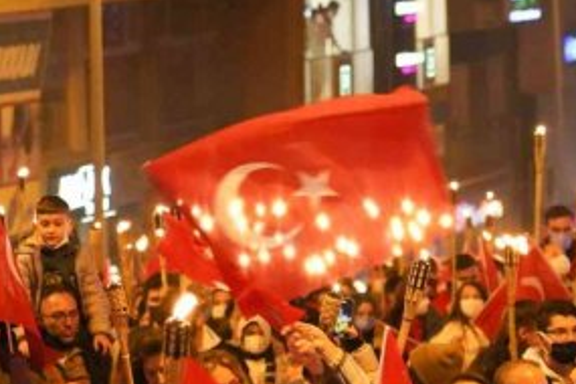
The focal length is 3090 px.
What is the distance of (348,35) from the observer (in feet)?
152

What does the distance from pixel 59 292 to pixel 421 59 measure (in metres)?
37.0

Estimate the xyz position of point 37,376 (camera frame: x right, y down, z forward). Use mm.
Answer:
(-1080, 797, 13327)

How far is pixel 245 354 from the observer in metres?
14.2

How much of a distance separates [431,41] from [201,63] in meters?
12.8

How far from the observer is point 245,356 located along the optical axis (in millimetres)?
14223

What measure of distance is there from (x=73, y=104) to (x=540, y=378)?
980 inches

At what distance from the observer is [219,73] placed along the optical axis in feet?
134

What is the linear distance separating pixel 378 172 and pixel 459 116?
1769 inches

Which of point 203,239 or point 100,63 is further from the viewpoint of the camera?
point 100,63

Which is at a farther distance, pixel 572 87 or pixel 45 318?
pixel 572 87

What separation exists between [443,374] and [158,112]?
24893 millimetres

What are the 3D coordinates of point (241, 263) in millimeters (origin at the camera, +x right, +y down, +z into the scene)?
(-162, 250, 10765)

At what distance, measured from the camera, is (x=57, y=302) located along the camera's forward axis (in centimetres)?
1409

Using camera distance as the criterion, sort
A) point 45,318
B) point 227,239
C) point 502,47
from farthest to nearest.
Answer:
point 502,47
point 45,318
point 227,239

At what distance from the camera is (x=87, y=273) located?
14821 mm

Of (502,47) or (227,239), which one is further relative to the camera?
(502,47)

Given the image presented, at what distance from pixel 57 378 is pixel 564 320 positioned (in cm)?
222

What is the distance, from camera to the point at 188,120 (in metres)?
39.1

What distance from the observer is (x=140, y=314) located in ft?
58.6

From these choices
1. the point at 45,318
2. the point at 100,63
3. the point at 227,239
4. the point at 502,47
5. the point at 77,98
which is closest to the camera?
the point at 227,239

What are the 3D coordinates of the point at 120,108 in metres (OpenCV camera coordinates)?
(-1.98, -0.99, 36.56)

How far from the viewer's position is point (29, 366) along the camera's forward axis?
1381cm
